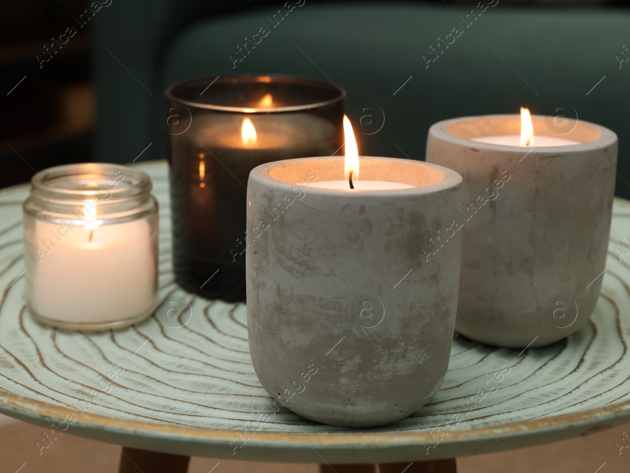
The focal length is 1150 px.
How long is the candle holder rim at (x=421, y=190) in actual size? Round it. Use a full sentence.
The longest measurement of the candle holder rim at (x=421, y=190) is around 8 cm.
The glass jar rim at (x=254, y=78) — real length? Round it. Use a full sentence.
Physically, the glass jar rim at (x=254, y=78) is about 9 cm in length.
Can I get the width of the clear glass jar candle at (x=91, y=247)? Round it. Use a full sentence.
To grasp the clear glass jar candle at (x=91, y=247), the gripper must open about 6 cm.
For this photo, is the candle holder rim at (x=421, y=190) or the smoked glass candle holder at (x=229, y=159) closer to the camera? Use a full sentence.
Looking at the candle holder rim at (x=421, y=190) and the smoked glass candle holder at (x=229, y=159), what sits nearer the lens is the candle holder rim.
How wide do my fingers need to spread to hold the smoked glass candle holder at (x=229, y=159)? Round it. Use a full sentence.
To grasp the smoked glass candle holder at (x=229, y=159), the gripper must open about 8 cm.
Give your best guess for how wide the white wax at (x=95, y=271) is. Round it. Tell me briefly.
The white wax at (x=95, y=271) has a width of 6 cm.
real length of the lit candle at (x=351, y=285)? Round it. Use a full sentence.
In the real world, the longest dimension of the lit candle at (x=351, y=285) is about 11 cm.
